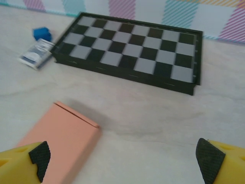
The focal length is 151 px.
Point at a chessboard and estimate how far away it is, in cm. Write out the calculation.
Location: (130, 49)
Opposite edges: (65, 31), (200, 64)
Size in pixels = sqrt((200 - 65)^2 + (64 - 31)^2) = 139 px
True size: about 35.1 cm
Depth = focal length * true size / size in pixels = 151 * 35.1 / 139 = 38.1 cm
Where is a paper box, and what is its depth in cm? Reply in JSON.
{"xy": [57, 141], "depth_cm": 24.7}
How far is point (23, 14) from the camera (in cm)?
53.7
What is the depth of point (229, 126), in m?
0.294
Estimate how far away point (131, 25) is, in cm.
41.4
